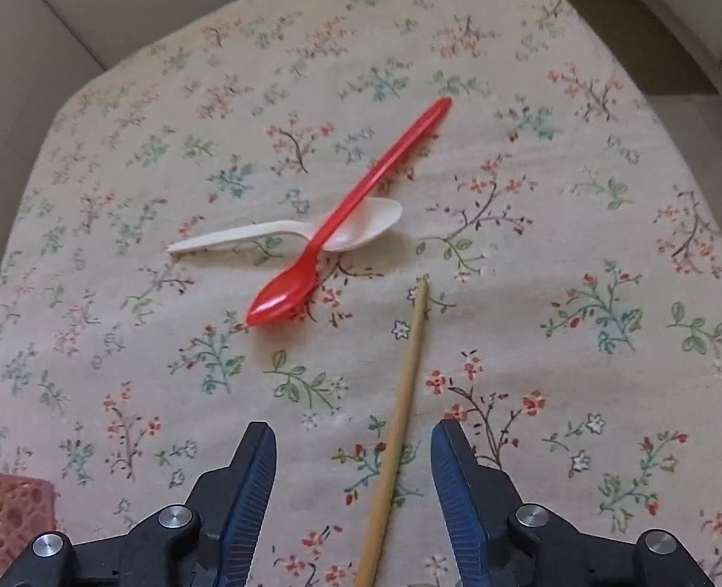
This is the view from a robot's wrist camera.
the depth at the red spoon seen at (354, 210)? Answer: 23.0 cm
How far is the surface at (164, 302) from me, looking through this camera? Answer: 25.2 cm
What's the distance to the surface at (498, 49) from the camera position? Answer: 26.4 cm
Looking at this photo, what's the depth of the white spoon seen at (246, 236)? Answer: 24.1 cm
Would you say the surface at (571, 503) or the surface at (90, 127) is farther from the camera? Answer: the surface at (90, 127)
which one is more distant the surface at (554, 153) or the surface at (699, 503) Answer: the surface at (554, 153)
